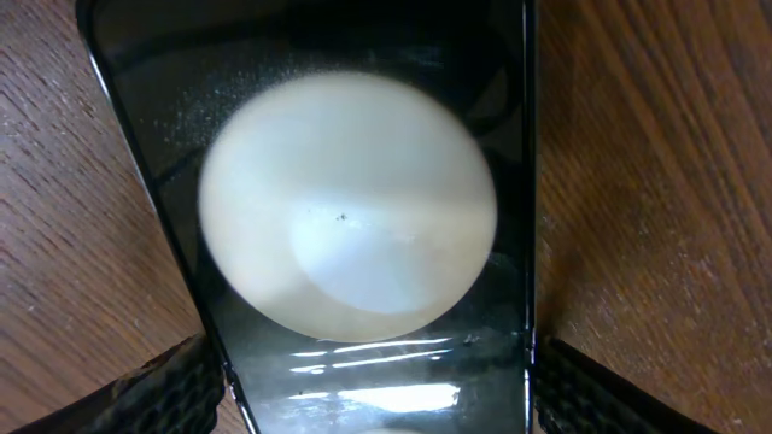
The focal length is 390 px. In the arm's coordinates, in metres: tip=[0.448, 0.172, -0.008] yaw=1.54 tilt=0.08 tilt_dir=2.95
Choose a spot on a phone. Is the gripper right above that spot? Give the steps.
Phone: at (188, 54)
Where the gripper would land: (382, 355)
Gap right in the picture: about -0.032 m
Gap up in the picture: about 0.068 m
Picture right, in the arm's axes = (cos(yaw), sin(yaw)) = (cos(1.54), sin(1.54)) = (0.031, 1.000)
Picture up, in the arm's axes = (-sin(yaw), cos(yaw)) = (-1.000, 0.031)
Move = gap right * picture right + gap up * picture up = -0.032 * (0.031, 1.000) + 0.068 * (-1.000, 0.031) = (-0.069, -0.030) m
Target = tip + move = (0.448, 0.172) + (-0.069, -0.030) = (0.379, 0.142) m
Length of the move = sqrt((-0.069)^2 + (-0.030)^2) = 0.075 m
Lined up (within 0.02 m)? 0.075 >= 0.02, so no
